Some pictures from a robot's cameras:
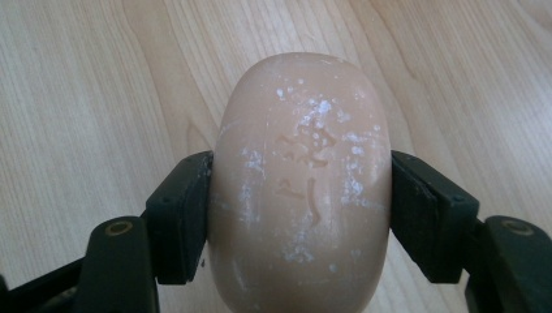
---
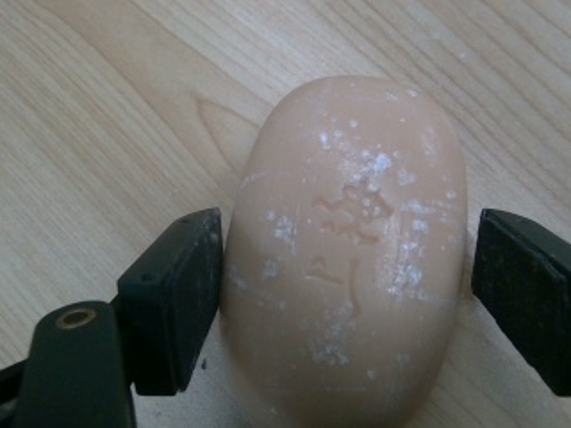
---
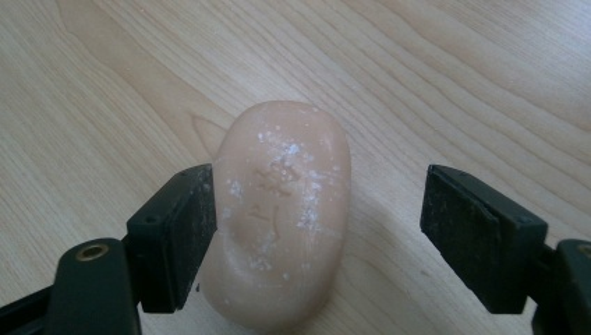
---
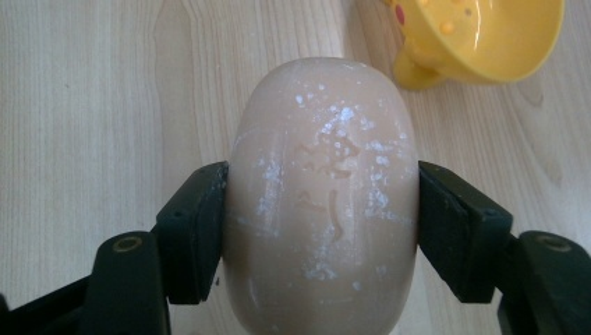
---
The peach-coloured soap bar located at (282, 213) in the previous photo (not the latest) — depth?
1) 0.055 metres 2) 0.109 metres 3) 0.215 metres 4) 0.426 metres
2)
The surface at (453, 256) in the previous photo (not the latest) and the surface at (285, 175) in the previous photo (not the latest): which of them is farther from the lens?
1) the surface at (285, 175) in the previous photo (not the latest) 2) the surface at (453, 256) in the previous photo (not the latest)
1)
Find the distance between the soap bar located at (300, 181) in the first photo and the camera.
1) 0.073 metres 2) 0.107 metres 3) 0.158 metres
1)
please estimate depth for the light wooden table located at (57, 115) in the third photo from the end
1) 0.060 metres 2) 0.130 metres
2)
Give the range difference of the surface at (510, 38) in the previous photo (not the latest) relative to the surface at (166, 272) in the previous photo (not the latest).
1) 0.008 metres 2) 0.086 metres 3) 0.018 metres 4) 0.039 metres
2)
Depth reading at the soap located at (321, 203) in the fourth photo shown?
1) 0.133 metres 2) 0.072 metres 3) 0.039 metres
2)
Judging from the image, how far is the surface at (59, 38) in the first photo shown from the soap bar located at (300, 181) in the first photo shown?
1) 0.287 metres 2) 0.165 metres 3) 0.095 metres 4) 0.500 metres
2)
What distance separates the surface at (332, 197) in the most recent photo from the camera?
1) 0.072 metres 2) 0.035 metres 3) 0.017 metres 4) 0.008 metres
1)
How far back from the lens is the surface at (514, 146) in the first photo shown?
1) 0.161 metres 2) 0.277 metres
1)
